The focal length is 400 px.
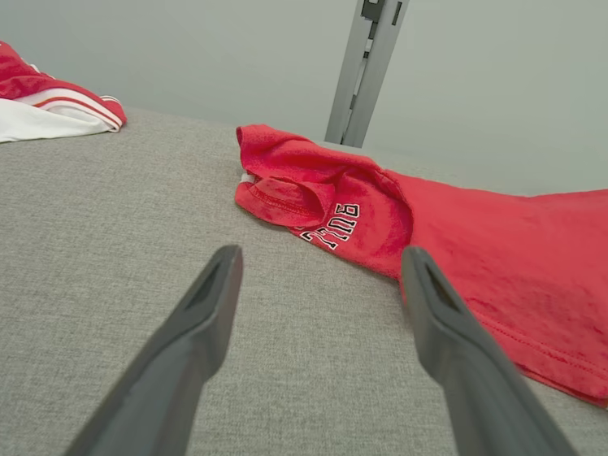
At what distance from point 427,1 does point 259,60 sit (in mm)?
286

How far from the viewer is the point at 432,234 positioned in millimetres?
237

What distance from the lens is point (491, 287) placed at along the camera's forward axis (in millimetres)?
228

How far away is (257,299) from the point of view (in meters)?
0.223

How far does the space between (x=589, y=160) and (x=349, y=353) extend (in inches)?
34.38

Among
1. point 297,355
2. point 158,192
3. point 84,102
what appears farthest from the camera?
point 84,102

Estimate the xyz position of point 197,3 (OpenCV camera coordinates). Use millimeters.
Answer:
(-163, -344, 609)

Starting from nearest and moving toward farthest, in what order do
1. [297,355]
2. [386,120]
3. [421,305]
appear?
1. [421,305]
2. [297,355]
3. [386,120]

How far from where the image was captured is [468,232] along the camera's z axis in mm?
240

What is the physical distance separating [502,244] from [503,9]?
58.6 centimetres

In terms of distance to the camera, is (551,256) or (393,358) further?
(551,256)

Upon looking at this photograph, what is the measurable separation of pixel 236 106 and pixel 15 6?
1.173ft

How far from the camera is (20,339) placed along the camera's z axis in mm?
178

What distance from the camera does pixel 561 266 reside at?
0.764 ft

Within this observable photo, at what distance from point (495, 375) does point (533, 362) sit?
18.5cm

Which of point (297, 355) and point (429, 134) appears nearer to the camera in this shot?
point (297, 355)

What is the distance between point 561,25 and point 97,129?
744 mm

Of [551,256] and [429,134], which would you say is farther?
[429,134]

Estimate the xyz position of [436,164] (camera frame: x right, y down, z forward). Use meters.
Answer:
(0.157, -0.075, 0.465)

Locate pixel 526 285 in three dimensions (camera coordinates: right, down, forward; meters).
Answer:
(0.130, 0.034, 0.227)

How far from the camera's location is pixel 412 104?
0.728m

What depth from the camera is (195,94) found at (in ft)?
2.258

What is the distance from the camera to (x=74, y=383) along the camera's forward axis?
169mm
